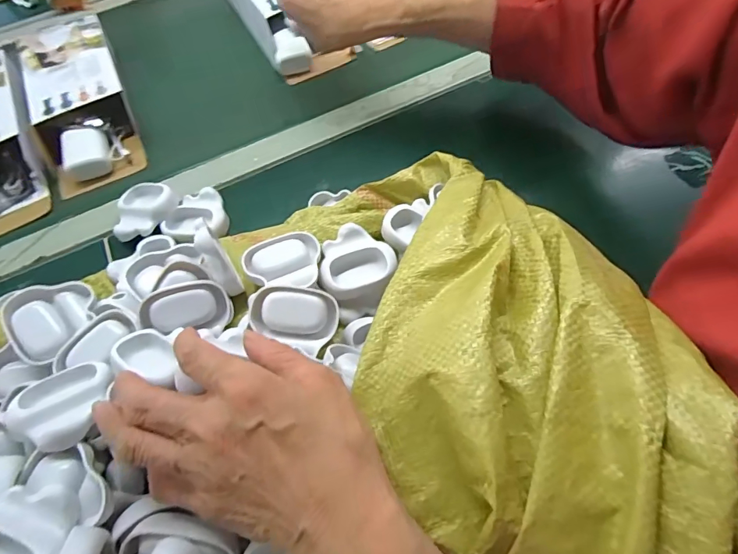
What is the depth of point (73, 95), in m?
0.482
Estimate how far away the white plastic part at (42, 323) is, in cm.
34.6
